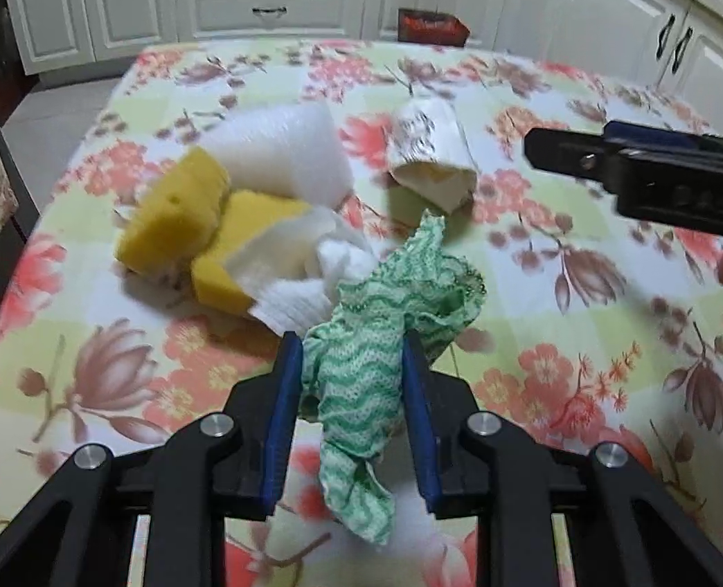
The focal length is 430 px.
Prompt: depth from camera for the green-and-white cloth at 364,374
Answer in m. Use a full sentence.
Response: The range from the camera to the green-and-white cloth at 364,374 is 0.11m.

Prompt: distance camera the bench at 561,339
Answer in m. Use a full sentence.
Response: The bench at 561,339 sits 0.22m from the camera.

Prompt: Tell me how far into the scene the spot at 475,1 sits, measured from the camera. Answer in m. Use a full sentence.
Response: The scene depth at the spot at 475,1 is 1.35m.

